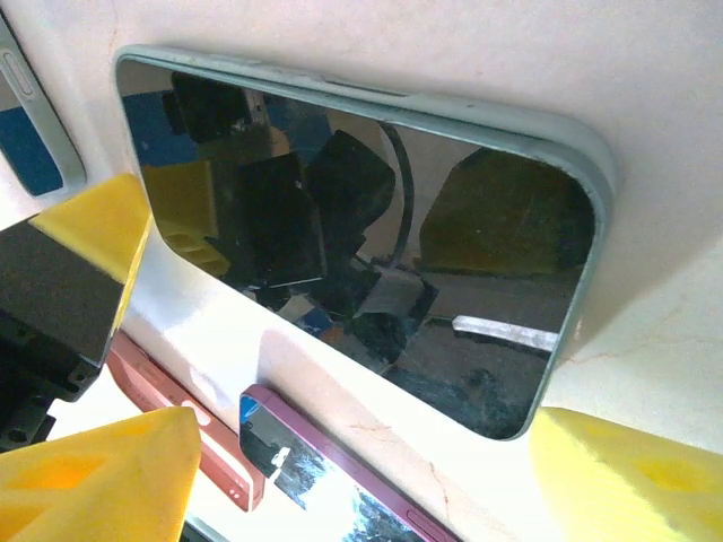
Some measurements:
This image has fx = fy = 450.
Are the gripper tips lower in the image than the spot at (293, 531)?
No.
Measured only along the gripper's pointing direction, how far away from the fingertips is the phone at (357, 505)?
I'd say 5.3 cm.
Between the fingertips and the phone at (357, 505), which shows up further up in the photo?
In the photo, the fingertips appear further up.
